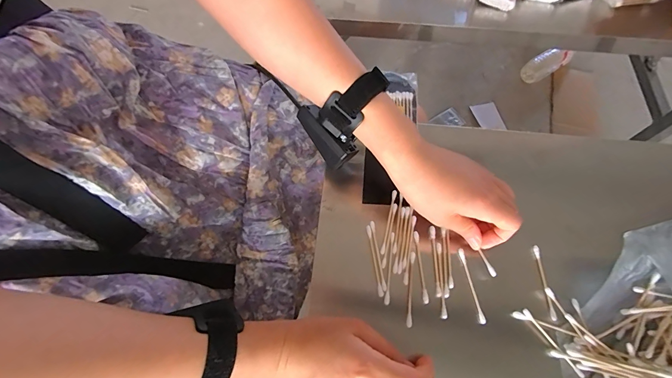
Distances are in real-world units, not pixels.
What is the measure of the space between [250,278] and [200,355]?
186 millimetres

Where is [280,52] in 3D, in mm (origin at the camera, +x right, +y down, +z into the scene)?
(-47, -115, 282)

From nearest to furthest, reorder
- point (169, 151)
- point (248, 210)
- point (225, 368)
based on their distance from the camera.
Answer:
point (225, 368) → point (169, 151) → point (248, 210)

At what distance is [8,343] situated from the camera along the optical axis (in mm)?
169

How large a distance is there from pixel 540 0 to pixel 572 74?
2.606ft

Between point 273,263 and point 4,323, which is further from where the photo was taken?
point 273,263

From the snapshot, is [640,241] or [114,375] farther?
[640,241]

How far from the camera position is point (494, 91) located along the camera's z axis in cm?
104.1

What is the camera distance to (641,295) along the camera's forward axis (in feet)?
0.983

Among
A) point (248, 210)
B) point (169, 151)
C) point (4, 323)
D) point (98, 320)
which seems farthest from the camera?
point (248, 210)

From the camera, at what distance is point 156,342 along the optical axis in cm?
21.6

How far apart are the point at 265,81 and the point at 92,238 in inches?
9.23

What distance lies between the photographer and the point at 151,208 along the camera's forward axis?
1.083 feet

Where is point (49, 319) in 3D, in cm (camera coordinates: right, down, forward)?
(-16.0, 7.3, 19.0)

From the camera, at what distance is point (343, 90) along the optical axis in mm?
284

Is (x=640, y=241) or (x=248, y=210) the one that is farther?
(x=248, y=210)

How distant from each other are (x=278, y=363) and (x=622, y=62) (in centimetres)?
127.0

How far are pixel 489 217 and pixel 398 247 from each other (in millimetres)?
95

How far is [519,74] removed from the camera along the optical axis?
107.7cm

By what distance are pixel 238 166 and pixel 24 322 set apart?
0.778 ft

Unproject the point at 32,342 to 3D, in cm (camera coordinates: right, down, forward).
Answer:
(-15.6, 7.9, 17.4)

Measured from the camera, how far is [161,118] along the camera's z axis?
1.133 ft

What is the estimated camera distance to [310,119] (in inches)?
13.34
